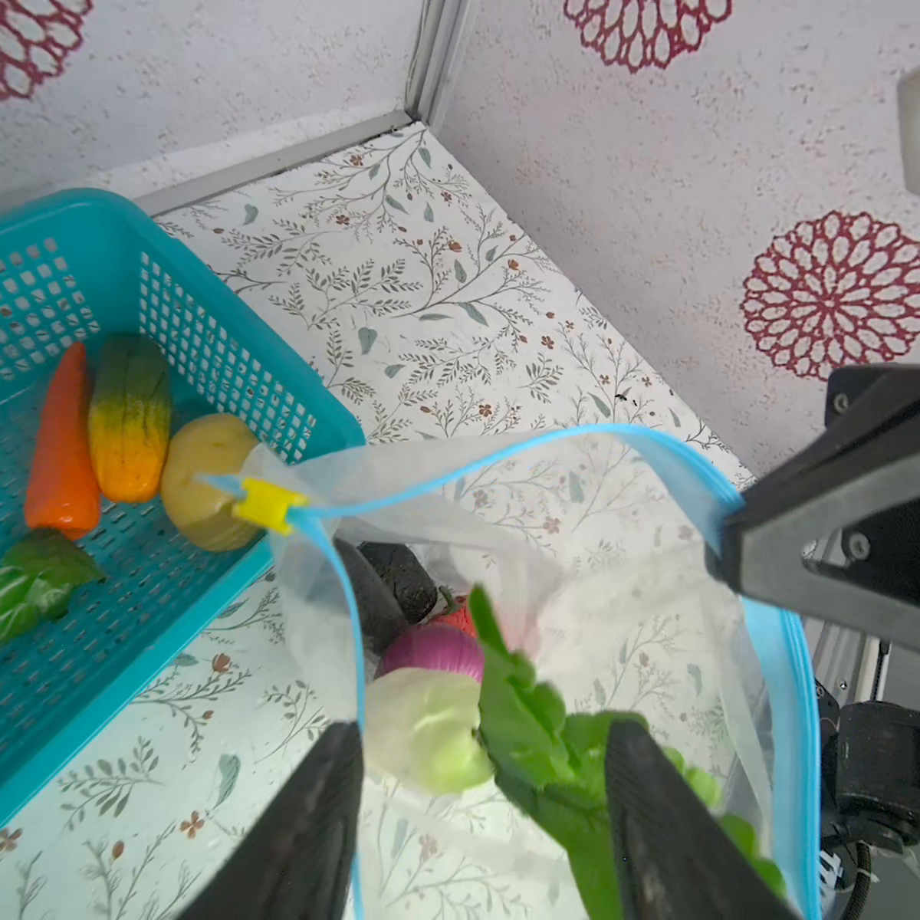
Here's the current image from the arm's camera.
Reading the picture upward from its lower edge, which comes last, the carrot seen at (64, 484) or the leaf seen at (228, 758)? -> The carrot.
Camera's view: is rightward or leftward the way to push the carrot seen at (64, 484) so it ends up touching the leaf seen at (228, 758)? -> Rightward.
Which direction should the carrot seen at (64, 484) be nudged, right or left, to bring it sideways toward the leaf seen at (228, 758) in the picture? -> Right.
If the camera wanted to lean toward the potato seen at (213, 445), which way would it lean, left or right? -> Left.
